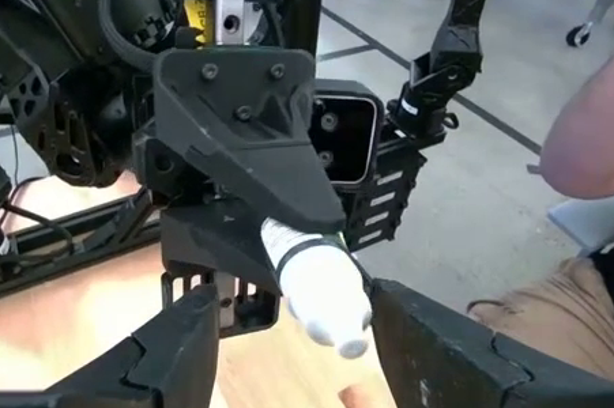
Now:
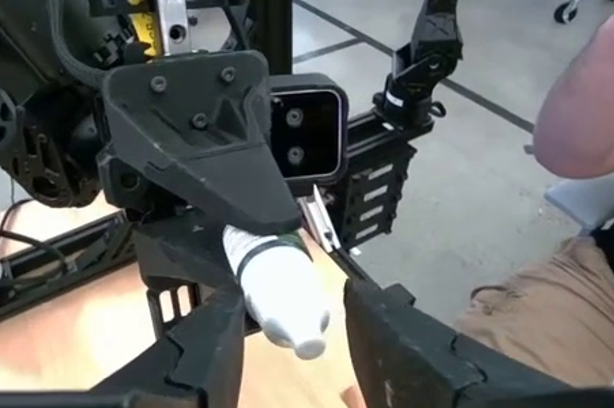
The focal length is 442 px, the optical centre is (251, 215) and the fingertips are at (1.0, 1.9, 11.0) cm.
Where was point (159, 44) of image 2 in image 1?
[212, 32]
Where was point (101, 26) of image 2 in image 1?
[144, 8]
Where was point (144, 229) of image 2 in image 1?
[173, 213]
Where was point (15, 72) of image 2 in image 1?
[50, 47]
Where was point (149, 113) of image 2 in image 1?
[196, 99]
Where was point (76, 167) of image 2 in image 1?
[102, 147]
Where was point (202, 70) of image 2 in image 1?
[252, 63]
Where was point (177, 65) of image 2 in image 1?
[229, 56]
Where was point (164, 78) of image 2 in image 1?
[215, 66]
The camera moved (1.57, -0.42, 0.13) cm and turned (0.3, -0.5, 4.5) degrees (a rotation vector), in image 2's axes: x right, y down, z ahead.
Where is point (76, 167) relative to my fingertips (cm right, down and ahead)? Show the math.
Match in image 1: (102, 147)
Lens distortion: small
Without the rotation = (102, 147) rotated by (-0.3, 0.5, -4.5) degrees = (102, 161)
Disparity in x = 102 - 76 = 26 px
Pixels from centre = 102 - 251 = -149 px
Depth = (focal length · move right - pixels from centre · move ahead) / disparity = (442 · 1.57 - (-149) · 0.13) / 26 = (693.94 - (-19.37)) / 26 = 713.31 / 26 = 27.4 cm
Right of the camera = (x - centre x) · depth / focal length = (76 - 251) · 27.4 / 442 = -10.8 cm
Down from the camera = (y - centre y) · depth / focal length = (167 - 215) · 27.4 / 442 = -3.0 cm
From the fingertips = (right, down, depth) - fingertips = (-10.8, -3.0, 27.4) - (1.0, 1.9, 11.0) = (-11.8, -4.9, 16.4) cm
Would closing now pinch that exact spot? no
